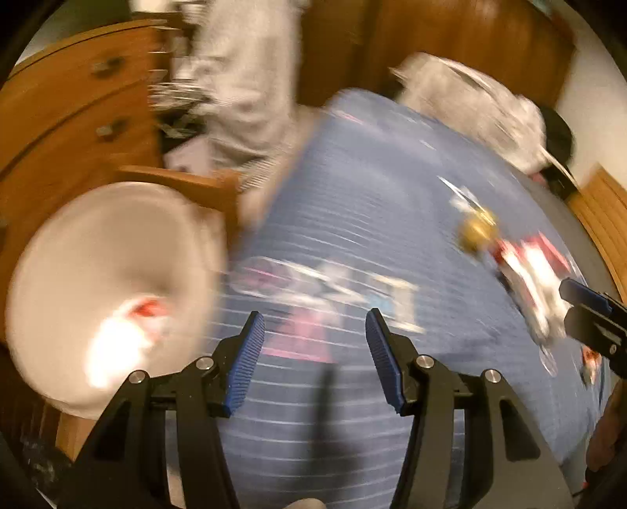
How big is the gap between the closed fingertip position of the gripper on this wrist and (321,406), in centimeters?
5.9

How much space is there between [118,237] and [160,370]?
0.207 meters

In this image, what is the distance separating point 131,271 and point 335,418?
29.4 centimetres

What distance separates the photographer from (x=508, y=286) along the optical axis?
0.867ft

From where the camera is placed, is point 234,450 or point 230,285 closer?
point 234,450

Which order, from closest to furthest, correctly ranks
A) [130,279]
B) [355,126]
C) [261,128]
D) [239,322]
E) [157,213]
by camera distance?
[239,322]
[157,213]
[130,279]
[355,126]
[261,128]

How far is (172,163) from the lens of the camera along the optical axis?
68.0 centimetres

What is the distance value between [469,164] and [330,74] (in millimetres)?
2023

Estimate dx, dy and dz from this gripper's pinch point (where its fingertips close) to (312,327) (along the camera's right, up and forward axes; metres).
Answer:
(-0.002, -0.013, 0.038)

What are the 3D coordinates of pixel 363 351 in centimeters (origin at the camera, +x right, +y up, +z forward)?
(3.6, -6.7, 16.6)

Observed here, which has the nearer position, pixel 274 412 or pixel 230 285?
pixel 274 412

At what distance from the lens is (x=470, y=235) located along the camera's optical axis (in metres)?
0.278

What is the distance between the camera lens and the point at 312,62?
1.759 meters

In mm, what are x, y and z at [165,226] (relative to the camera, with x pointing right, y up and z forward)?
(-154, 36, 213)

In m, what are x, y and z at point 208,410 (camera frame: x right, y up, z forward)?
(-0.031, -0.044, 0.055)

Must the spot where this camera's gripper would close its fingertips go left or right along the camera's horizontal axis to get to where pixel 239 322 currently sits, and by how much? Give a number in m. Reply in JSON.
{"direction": "left", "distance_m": 0.054}

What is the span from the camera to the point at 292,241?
0.227 m

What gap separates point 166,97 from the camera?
0.595 metres

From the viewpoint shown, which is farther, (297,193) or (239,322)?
(297,193)

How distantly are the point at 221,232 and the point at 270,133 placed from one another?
1141 millimetres

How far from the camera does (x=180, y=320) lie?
0.135m

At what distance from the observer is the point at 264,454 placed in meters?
0.106

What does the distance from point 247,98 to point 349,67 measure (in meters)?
1.621

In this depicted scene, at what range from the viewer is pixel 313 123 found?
1801 mm

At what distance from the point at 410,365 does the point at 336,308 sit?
0.110m

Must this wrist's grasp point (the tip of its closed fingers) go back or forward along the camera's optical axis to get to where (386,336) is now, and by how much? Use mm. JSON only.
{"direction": "back", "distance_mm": 36}

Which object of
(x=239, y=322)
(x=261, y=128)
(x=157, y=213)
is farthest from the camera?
(x=261, y=128)
